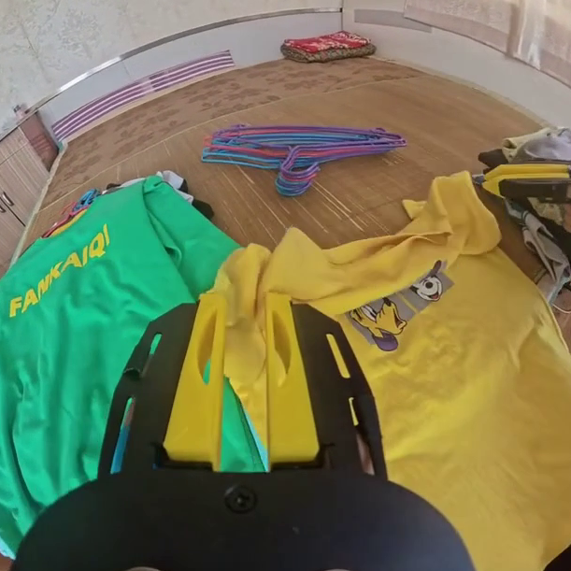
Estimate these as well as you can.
the surface at (x=107, y=260) further from lens than the surface at (x=178, y=373)

yes

What's the camera-distance offset of the surface at (x=235, y=100) beyond the surface at (x=57, y=307)? Answer in a sentence.

Relative to the surface at (x=57, y=307), the surface at (x=235, y=100) is further back by 716 millimetres.

Let me check the distance from the surface at (x=107, y=260) to the surface at (x=57, y=307). Answer in a sentence.

The Euclidean distance from the surface at (x=107, y=260) to the surface at (x=57, y=307) measures 129 millimetres.

Estimate how far the surface at (x=235, y=100) lies from the surface at (x=209, y=86) in the physical scene. Answer in a sentence.

The actual distance between the surface at (x=209, y=86) and the surface at (x=235, y=100) is close to 516 millimetres.

In three-dimensional space, how far apart are the surface at (x=178, y=373) and the surface at (x=228, y=250)? Answer in a sentence.

Between the surface at (x=178, y=373) and the surface at (x=228, y=250), the distance is 376 millimetres.

